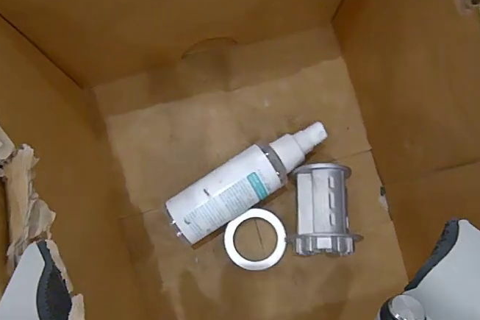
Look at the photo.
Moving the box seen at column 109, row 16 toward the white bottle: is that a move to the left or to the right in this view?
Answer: right
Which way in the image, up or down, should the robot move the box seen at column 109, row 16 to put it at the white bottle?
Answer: down
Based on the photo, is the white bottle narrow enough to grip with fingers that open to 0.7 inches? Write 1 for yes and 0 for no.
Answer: 0
